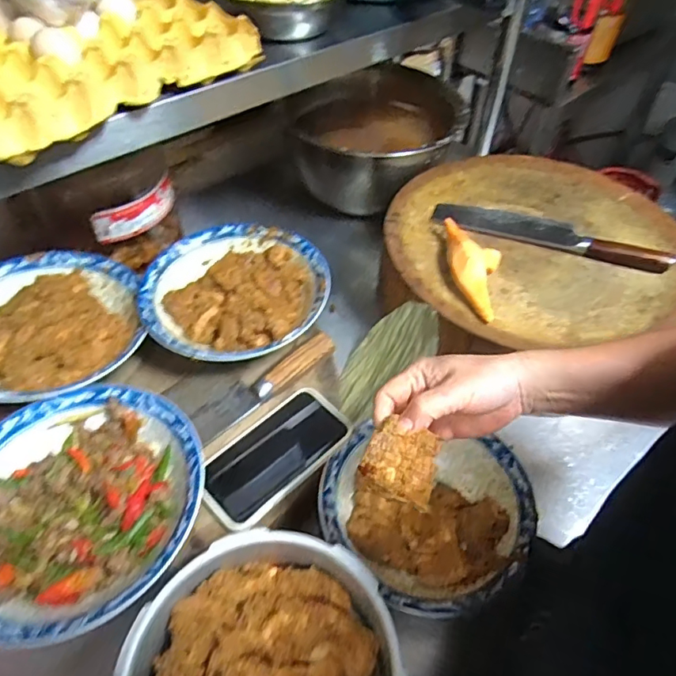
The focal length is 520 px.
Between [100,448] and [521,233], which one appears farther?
[521,233]

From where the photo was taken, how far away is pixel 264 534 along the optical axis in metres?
0.425

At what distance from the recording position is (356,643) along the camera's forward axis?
41.4cm

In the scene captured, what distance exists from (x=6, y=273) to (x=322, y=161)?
46.1 centimetres

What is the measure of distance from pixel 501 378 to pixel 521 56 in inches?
36.78

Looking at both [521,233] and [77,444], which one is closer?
[77,444]

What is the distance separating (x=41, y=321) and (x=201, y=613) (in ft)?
1.130

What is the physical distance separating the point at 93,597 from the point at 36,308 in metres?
0.312

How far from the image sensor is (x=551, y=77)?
1.109 m

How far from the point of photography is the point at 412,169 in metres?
0.804

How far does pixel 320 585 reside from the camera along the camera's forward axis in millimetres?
441

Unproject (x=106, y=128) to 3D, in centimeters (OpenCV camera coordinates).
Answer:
(-22.0, -20.0, 50.4)

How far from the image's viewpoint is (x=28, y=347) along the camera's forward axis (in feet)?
1.784

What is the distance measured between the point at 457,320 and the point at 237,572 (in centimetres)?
35.1

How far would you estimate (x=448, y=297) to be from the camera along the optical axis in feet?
2.048

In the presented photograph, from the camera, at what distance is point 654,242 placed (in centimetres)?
68.9

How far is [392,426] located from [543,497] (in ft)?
0.966

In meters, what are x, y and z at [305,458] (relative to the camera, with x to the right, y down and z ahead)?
(-0.031, 0.120, 0.518)

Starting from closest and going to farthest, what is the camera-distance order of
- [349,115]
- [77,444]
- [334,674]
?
1. [334,674]
2. [77,444]
3. [349,115]

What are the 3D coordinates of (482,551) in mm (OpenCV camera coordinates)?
(141, 208, 505)

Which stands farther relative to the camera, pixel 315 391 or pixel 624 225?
pixel 624 225

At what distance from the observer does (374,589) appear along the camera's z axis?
404mm

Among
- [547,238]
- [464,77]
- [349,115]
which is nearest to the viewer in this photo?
[547,238]
